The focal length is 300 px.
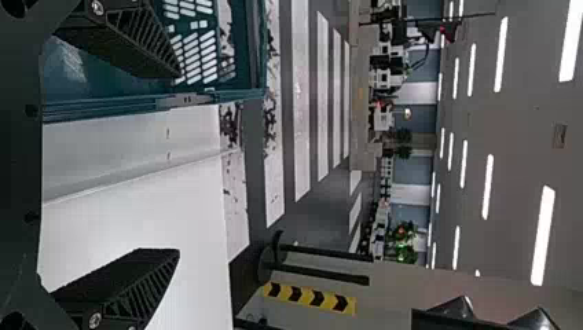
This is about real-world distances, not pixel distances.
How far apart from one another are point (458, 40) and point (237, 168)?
9.881 m

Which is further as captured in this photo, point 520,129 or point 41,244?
point 520,129

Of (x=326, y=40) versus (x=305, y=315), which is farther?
(x=326, y=40)

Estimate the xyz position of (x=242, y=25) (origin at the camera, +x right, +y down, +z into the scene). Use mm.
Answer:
(-61, -172, 370)

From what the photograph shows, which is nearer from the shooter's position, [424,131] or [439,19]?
[439,19]

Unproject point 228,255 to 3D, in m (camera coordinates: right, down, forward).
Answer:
(-0.433, 0.632, 2.056)

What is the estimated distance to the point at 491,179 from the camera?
5.437 metres

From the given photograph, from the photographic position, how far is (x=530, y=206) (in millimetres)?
3828

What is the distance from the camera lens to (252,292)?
2.415m

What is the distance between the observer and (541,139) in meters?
3.622

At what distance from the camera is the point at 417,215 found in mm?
13836

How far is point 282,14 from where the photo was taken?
273.3 centimetres

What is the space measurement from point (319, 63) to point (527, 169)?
311.7 centimetres

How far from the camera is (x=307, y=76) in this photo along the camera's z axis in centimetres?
348.3

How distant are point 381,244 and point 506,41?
650.4cm

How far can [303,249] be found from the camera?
2.833 m

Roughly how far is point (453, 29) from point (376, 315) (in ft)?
17.333

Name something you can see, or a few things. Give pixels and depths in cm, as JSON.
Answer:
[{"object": "crate", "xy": [150, 99], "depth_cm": 22.3}]
